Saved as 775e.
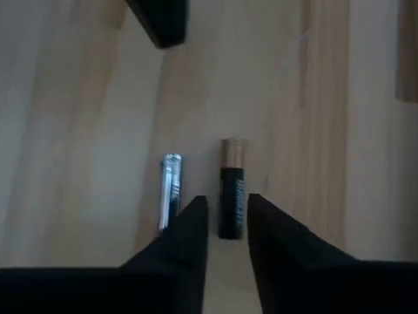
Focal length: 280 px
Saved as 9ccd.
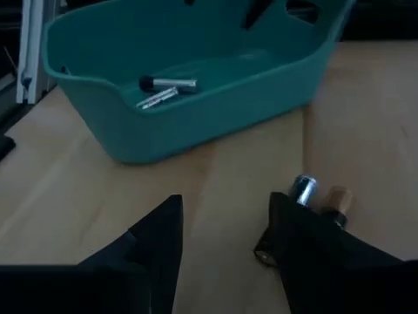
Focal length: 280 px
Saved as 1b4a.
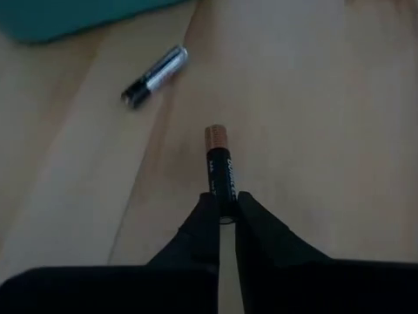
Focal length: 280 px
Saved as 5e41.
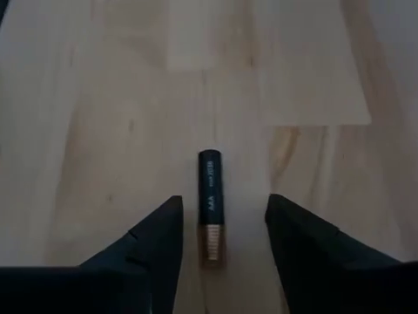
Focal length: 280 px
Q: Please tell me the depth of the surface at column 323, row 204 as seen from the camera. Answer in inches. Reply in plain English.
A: The surface at column 323, row 204 is at a depth of 4.4in.
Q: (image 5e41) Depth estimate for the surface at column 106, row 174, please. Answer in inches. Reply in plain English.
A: From where the picture was taken, the surface at column 106, row 174 is about 4.8in away.
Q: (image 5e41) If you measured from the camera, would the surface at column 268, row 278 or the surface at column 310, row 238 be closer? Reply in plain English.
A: Checking the surface at column 268, row 278 against the surface at column 310, row 238, the one with less depth is the surface at column 310, row 238.
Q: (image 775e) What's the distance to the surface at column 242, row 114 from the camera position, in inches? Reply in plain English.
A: The camera is separated from the surface at column 242, row 114 by 5.2in.
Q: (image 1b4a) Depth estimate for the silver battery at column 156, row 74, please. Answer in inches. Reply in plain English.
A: The silver battery at column 156, row 74 is at a depth of 5.8in.
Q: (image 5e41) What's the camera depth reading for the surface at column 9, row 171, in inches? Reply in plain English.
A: In camera coordinates, the surface at column 9, row 171 has a depth of 4.9in.
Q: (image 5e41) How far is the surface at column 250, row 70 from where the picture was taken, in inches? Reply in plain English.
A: The distance between the lens and the surface at column 250, row 70 is 5.5in.
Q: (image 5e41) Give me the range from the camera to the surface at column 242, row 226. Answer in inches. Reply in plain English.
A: The surface at column 242, row 226 lies at roughly 4.4in from the camera.
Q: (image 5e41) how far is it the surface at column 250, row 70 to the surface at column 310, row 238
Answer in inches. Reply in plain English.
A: Straight-line distance, the surface at column 250, row 70 to the surface at column 310, row 238: 3.6in.
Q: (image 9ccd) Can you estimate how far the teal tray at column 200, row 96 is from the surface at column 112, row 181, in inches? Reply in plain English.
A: The 3D distance between the surface at column 112, row 181 and the teal tray at column 200, row 96 comes to 2.5in.
